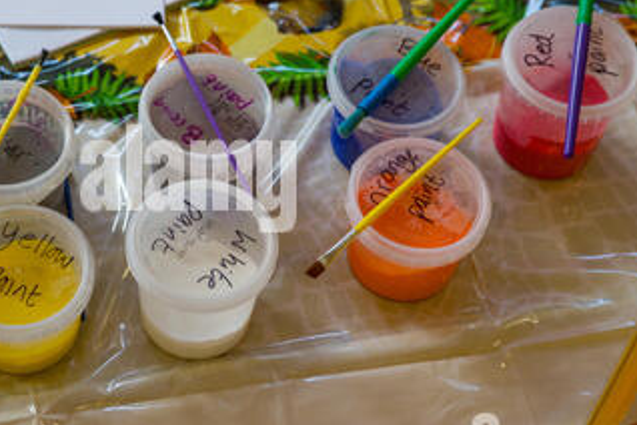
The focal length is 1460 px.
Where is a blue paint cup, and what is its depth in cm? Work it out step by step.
Pixel: (405, 101)
Edge pixels: (333, 101), (463, 77)
Size in pixels = sqrt((463 - 333)^2 + (101 - 77)^2) = 132 px
Actual size: about 9.6 cm
Depth = focal length * actual size / size in pixels = 1460 * 9.6 / 132 = 106.2 cm
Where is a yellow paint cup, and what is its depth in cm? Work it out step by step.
Pixel: (19, 285)
Edge pixels: (17, 205), (21, 371)
Size in pixels = sqrt((21 - 17)^2 + (371 - 205)^2) = 166 px
Actual size: about 11.1 cm
Depth = focal length * actual size / size in pixels = 1460 * 11.1 / 166 = 97.6 cm
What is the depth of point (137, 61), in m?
1.120
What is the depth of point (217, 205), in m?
0.994
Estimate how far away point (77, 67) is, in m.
1.117
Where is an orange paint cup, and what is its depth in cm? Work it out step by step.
Pixel: (415, 219)
Edge pixels: (393, 299), (435, 141)
Size in pixels = sqrt((435 - 393)^2 + (299 - 141)^2) = 163 px
Actual size: about 11.3 cm
Depth = focal length * actual size / size in pixels = 1460 * 11.3 / 163 = 101.2 cm
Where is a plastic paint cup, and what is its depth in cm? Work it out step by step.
Pixel: (199, 265)
Edge pixels: (193, 357), (205, 181)
Size in pixels = sqrt((205 - 193)^2 + (357 - 181)^2) = 176 px
Actual size: about 11.8 cm
Depth = focal length * actual size / size in pixels = 1460 * 11.8 / 176 = 97.9 cm
